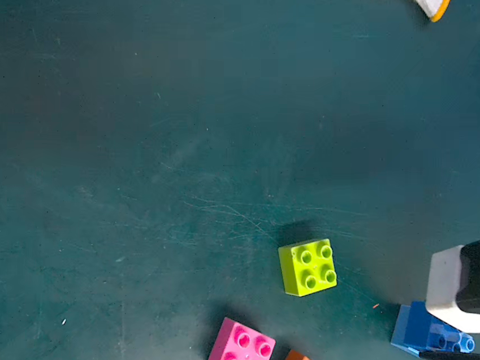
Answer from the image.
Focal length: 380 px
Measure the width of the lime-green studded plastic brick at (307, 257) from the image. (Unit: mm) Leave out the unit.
36
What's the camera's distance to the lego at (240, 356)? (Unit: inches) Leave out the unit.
9.2
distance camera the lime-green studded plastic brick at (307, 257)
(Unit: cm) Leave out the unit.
25.7
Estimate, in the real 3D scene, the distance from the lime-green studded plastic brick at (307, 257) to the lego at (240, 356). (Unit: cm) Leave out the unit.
7.4
